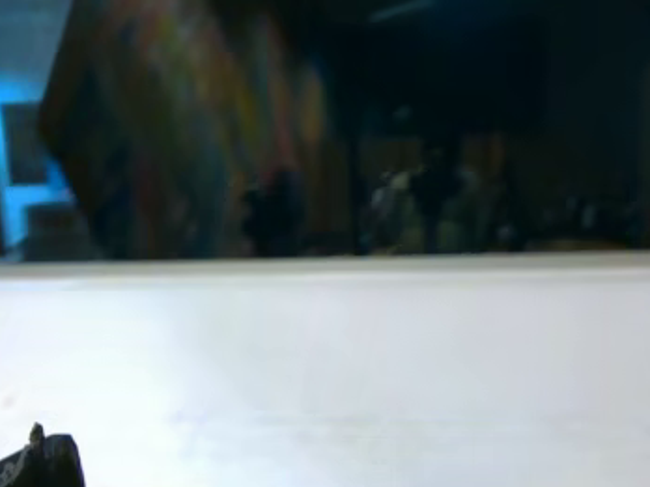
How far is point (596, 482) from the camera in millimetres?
835

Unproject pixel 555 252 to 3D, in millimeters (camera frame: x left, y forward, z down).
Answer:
(-331, 841, 13)

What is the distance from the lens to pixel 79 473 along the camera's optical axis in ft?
0.32

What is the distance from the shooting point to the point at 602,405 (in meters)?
0.82

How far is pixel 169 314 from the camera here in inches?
36.85

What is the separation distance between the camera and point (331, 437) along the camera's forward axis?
0.91m

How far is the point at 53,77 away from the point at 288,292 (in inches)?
19.52

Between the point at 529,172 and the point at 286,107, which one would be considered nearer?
the point at 529,172

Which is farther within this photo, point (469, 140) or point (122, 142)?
point (122, 142)

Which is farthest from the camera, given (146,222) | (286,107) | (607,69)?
(146,222)

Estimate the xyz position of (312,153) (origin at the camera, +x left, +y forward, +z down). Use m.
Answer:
(0.015, 0.912, -0.132)

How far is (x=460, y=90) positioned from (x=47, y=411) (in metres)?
0.82

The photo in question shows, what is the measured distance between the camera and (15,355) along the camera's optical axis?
1.00 meters

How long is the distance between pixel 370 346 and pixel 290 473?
0.24 meters

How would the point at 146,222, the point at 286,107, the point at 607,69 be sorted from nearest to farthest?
the point at 607,69, the point at 286,107, the point at 146,222

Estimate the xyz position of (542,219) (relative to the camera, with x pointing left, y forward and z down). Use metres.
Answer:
(-0.314, 0.848, -0.035)

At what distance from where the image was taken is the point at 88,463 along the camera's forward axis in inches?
39.55

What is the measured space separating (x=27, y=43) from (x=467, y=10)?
66.7 centimetres

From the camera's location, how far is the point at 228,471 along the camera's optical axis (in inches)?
37.42

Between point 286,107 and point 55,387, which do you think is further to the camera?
point 55,387

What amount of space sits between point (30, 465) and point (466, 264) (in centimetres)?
79.1

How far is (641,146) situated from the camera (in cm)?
80.7

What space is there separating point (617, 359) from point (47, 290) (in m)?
0.86
